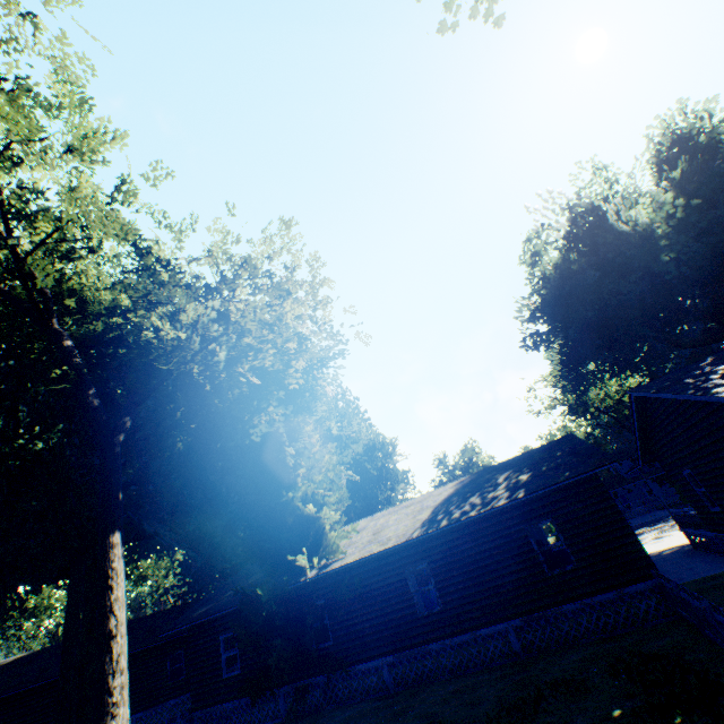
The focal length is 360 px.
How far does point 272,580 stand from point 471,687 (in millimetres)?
9640

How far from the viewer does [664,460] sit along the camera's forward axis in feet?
53.3

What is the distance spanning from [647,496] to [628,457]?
7.46 metres

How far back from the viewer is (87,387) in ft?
37.7

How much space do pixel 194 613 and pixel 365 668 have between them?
937cm

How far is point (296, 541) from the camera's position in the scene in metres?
17.0

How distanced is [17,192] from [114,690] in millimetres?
14516

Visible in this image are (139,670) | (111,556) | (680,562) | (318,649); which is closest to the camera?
(111,556)

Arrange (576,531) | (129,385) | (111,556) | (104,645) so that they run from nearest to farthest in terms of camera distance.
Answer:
(104,645) → (111,556) → (129,385) → (576,531)

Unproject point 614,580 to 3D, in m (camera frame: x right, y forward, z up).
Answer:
(8.15, 11.66, -7.05)

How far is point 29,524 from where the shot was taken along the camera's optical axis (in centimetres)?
1162

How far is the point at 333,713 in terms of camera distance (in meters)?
13.5

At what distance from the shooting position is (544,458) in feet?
51.6

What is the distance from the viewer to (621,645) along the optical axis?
10.4m

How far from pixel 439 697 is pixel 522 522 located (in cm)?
611

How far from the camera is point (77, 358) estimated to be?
1154 centimetres

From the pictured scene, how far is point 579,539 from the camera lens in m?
12.4

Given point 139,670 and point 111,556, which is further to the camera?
point 139,670

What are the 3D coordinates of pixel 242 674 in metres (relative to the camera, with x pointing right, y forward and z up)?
(-5.30, 16.08, -13.89)

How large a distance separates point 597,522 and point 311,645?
12029 mm

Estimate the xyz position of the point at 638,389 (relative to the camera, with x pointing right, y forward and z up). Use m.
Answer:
(10.37, 13.57, -1.04)

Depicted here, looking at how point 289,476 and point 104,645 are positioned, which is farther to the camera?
point 289,476
